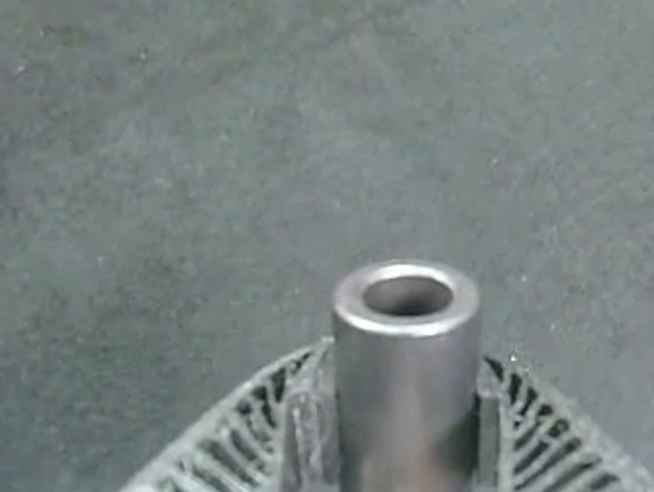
Prompt: camera to pixel <186, 116> distance pls
A. 242 mm
B. 388 mm
Response: A. 242 mm

Prompt: camera to pixel <186, 269> distance pls
A. 978 mm
B. 113 mm
C. 231 mm
D. 476 mm
Response: C. 231 mm

Prompt: camera to pixel <71, 342> distance pls
A. 503 mm
B. 1096 mm
C. 2388 mm
D. 231 mm
Response: D. 231 mm

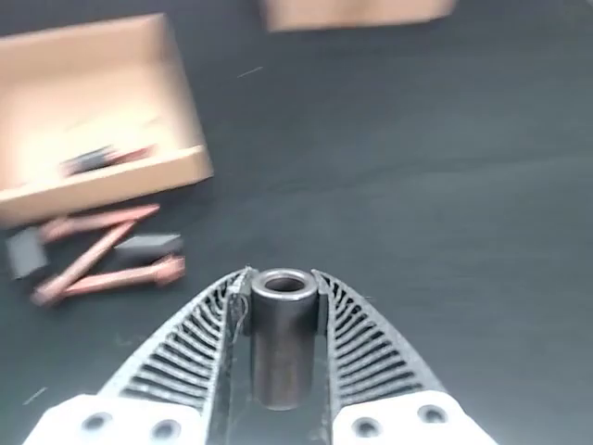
Prompt: camera to pixel <536, 217> distance pls
A. 543 mm
B. 364 mm
Response: B. 364 mm

Prompt: camera to pixel <575, 44> distance pls
A. 774 mm
B. 462 mm
Response: B. 462 mm

Prompt: camera to pixel <372, 256> distance pls
A. 581 mm
B. 335 mm
Response: B. 335 mm

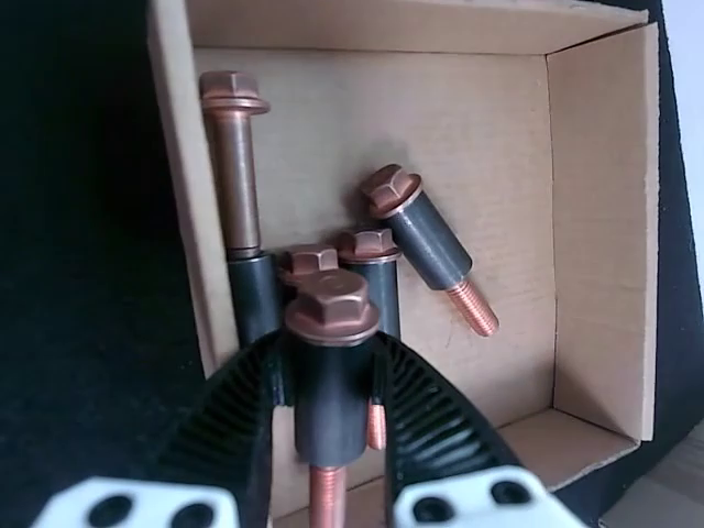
Prompt: camera to pixel <681, 122> distance pls
A. 161 mm
B. 373 mm
C. 568 mm
D. 245 mm
Response: D. 245 mm

Prompt: camera to pixel <169, 497> distance pls
A. 77 mm
B. 43 mm
Response: A. 77 mm

Prompt: camera to pixel <537, 94> distance pls
A. 409 mm
B. 197 mm
Response: B. 197 mm

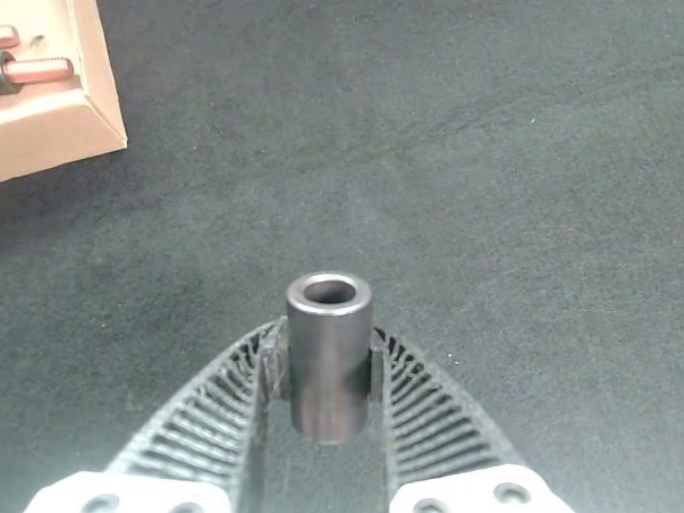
Prompt: camera to pixel <296, 221> distance pls
A. 825 mm
B. 126 mm
C. 235 mm
D. 441 mm
Response: C. 235 mm

Prompt: camera to pixel <492, 313> distance pls
A. 437 mm
B. 222 mm
Response: B. 222 mm

Prompt: camera to pixel <124, 240> distance pls
A. 234 mm
B. 147 mm
C. 594 mm
D. 373 mm
Response: A. 234 mm

